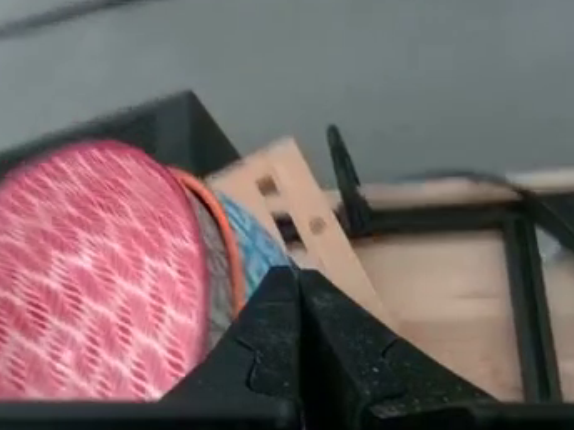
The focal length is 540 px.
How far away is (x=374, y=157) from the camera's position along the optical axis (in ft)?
4.80

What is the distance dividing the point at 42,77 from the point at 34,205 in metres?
2.15

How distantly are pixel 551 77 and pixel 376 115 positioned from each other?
0.44 metres

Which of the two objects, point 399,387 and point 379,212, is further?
point 379,212

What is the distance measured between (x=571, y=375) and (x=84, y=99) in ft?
6.14

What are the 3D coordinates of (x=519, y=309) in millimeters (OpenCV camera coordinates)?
(163, 66, 397)

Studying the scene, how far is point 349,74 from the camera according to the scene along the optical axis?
5.234 feet

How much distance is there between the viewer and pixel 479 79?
58.04 inches

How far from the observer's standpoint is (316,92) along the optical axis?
1.61 m

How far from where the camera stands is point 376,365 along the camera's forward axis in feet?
0.22

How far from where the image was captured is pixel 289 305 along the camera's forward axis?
8.6 cm

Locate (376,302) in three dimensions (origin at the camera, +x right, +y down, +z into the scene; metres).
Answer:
(0.042, 0.042, 0.264)

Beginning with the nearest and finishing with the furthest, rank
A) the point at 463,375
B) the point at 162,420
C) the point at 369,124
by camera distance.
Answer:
the point at 162,420 → the point at 463,375 → the point at 369,124

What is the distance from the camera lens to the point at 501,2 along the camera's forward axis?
155.8cm

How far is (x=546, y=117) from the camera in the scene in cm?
137.7

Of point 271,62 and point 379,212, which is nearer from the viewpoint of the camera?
point 379,212

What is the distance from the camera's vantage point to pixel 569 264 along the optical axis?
1.323ft

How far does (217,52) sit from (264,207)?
62.95 inches

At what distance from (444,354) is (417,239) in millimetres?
90

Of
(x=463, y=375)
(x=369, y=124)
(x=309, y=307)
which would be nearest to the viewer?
(x=309, y=307)

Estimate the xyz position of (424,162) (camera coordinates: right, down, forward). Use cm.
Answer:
(34.8, -13.5, 141.5)

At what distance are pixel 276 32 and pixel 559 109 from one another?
0.86 m
